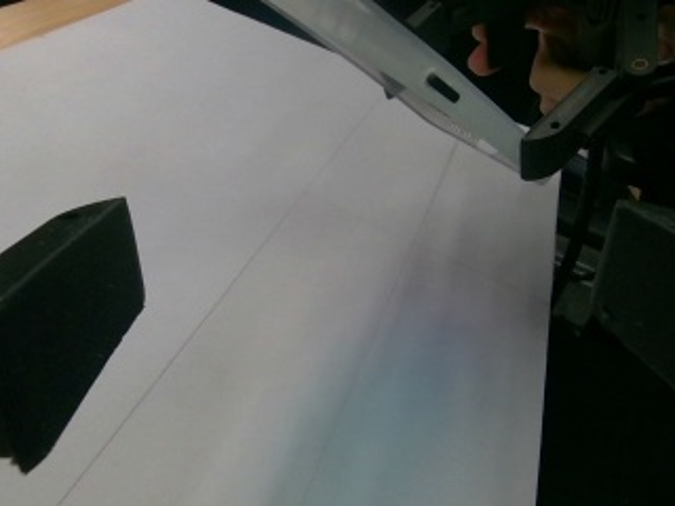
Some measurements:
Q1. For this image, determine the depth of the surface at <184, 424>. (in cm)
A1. Approx. 22.2cm.

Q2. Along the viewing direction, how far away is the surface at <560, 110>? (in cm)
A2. Approx. 15.4cm.

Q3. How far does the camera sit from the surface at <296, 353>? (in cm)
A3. Approx. 26.1cm.

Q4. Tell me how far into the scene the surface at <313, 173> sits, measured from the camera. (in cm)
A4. Approx. 37.4cm.

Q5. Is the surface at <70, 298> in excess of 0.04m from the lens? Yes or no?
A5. Yes.

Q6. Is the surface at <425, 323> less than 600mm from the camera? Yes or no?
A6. Yes.

